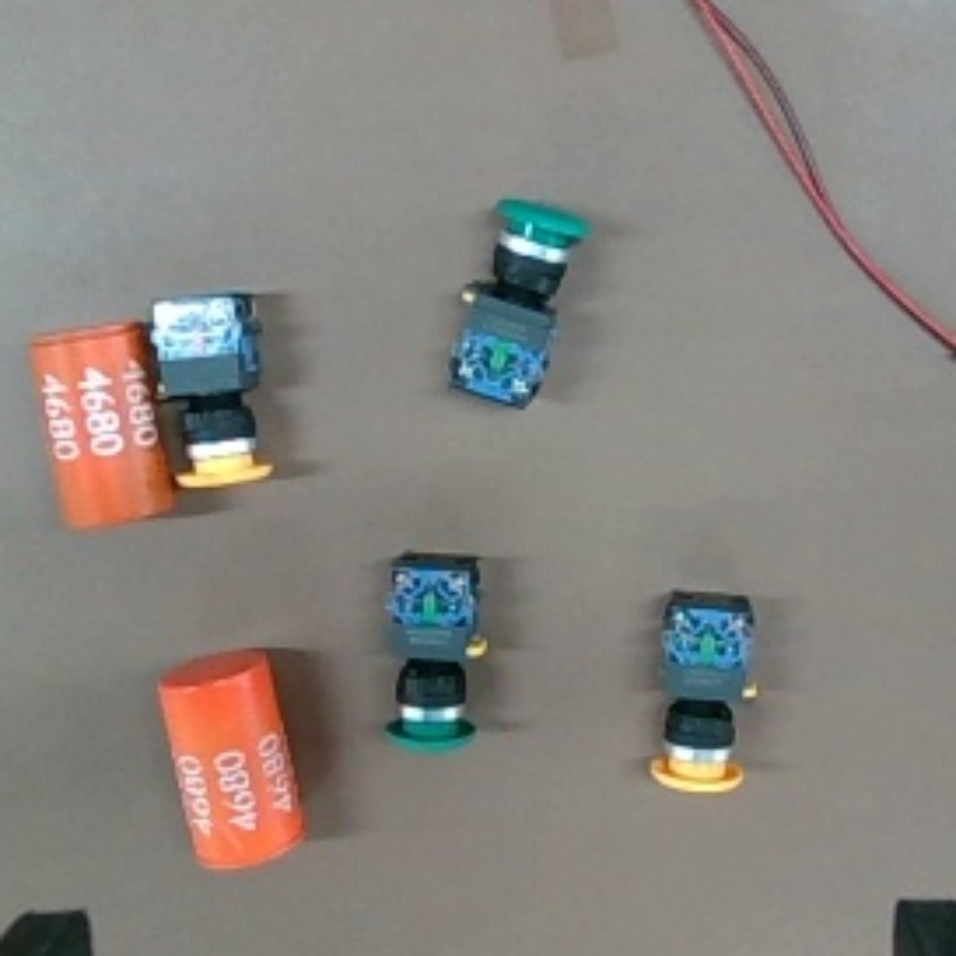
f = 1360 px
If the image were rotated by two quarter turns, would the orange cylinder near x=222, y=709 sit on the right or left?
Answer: right
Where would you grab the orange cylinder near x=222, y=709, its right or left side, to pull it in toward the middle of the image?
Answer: right
